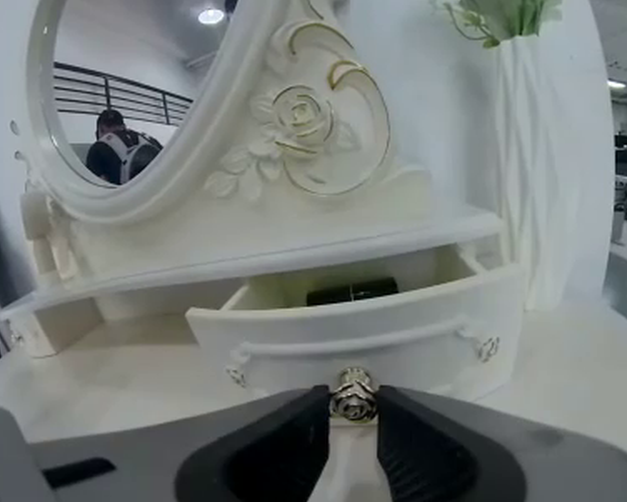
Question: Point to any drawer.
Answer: x=391, y=327

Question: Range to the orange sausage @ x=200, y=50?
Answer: This image doesn't seem to have an orange sausage in it.

